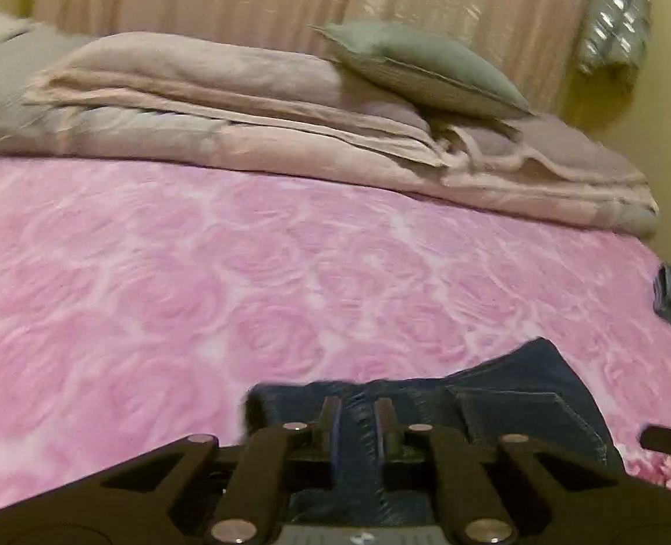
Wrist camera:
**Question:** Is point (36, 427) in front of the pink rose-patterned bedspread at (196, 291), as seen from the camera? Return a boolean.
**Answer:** True

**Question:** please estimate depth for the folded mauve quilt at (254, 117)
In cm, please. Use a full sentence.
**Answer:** The camera sees the folded mauve quilt at (254, 117) at a depth of 68.2 cm.

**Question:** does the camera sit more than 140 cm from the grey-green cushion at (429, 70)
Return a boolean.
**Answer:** False

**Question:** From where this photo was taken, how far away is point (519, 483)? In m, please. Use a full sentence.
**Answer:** Point (519, 483) appears at a camera distance of 0.072 m.

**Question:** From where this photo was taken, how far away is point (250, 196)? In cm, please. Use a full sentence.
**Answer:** Measured from the camera, point (250, 196) is 62.2 cm away.

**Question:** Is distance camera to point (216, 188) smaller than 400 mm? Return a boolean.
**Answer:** False

